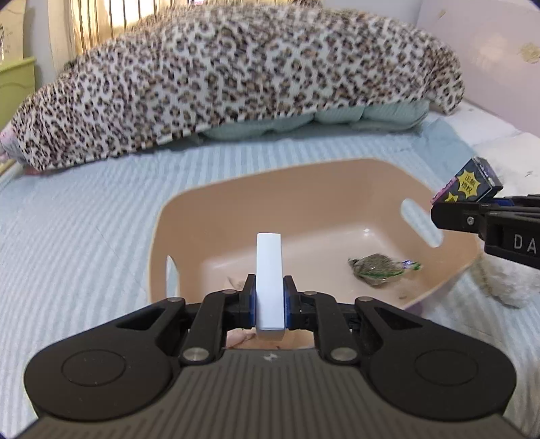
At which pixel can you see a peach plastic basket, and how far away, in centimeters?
(189, 209), 28.0 centimeters

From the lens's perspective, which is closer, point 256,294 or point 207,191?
point 256,294

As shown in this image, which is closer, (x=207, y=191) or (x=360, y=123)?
(x=207, y=191)

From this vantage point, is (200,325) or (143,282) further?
(143,282)

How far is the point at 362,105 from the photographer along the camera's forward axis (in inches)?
22.60

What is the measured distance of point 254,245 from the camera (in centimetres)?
34.1

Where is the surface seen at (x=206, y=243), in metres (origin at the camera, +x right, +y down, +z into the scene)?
(-0.082, 0.031, 0.316)

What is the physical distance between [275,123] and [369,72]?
28.6 centimetres

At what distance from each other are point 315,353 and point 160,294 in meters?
0.158

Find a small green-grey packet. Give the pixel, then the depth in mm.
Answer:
(379,266), 296 mm

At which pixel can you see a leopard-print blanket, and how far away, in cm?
(236, 74), 49.8 cm

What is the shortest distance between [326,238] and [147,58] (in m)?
0.578

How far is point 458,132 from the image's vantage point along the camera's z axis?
0.567 m

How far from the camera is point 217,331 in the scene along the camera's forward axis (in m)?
0.072

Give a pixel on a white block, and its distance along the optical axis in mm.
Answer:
[269, 266], 130 mm

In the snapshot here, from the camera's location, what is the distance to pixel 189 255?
11.59 inches

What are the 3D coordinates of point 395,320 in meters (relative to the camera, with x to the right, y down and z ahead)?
(0.045, 0.036, 0.078)

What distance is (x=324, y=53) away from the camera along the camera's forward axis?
49.3 centimetres

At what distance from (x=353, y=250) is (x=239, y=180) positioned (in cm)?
18.7

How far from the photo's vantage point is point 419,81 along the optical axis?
0.522 metres

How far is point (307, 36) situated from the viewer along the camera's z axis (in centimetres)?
47.6
